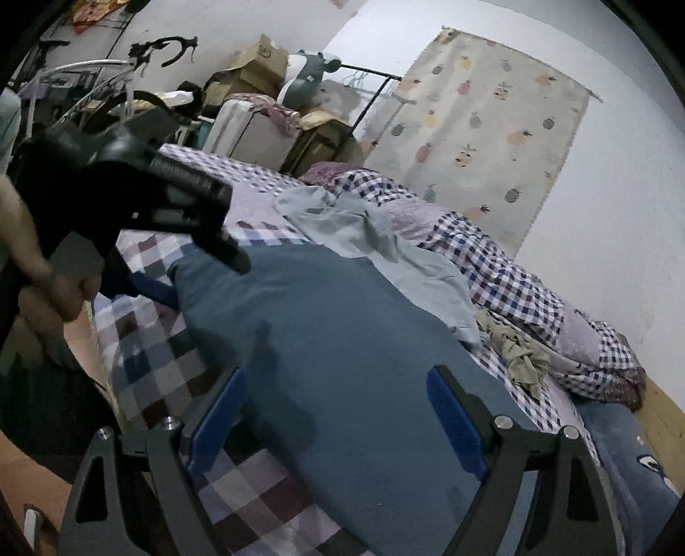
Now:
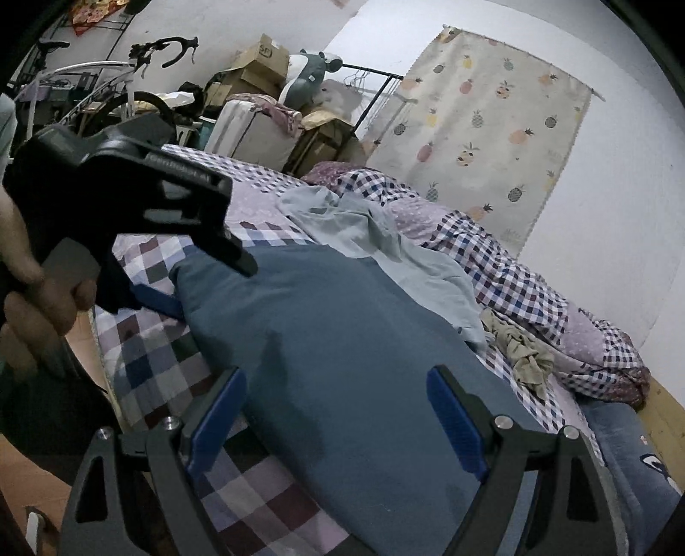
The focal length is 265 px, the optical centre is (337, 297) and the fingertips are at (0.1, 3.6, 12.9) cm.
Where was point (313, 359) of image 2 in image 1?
[310, 358]
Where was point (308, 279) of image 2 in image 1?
[304, 278]
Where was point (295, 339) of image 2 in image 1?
[292, 338]
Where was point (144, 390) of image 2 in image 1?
[142, 385]
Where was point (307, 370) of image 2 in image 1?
[304, 369]
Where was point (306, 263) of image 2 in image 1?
[302, 262]
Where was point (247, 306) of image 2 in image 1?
[244, 304]
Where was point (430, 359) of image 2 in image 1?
[428, 359]
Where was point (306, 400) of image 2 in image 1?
[304, 400]
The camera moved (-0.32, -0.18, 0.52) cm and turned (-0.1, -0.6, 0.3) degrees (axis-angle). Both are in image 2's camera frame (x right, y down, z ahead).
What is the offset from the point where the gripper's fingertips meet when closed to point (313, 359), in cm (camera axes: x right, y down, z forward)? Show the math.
Same point in image 1: (310, 358)
Lens distortion: small
With the camera's turn undone = (310, 358) rotated by (0.1, 0.6, -0.3) degrees = (313, 358)
Shift in y = 358 - 359 = -1 px, too small to triangulate
Depth ≈ 20.8 cm
Right of the camera ≈ -2.0 cm
Down from the camera ≈ 5.0 cm
Offset = (right, down, depth) - fingertips = (-2.0, 5.0, 20.8) - (0.1, 3.6, 12.9) = (-2.1, 1.4, 7.9) cm
Would the fingertips close on that exact spot? no
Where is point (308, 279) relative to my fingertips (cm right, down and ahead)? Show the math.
Same point in image 1: (304, 278)
Lens distortion: small
With the camera's turn undone = (304, 278) rotated by (0.1, 0.6, -0.3) degrees = (307, 278)
Shift in x = 307 - 308 = -1 px, too small to triangulate
Depth ≈ 29.2 cm
Right of the camera = (x - centre x) × depth / focal length = (308 - 337) × 29.2 / 265 = -3.2 cm
Down from the camera = (y - centre y) × depth / focal length = (279 - 297) × 29.2 / 265 = -2.0 cm
Offset = (right, down, depth) - fingertips = (-3.2, -2.0, 29.2) - (0.1, 3.6, 12.9) = (-3.3, -5.6, 16.3) cm
Would the fingertips close on that exact spot? no
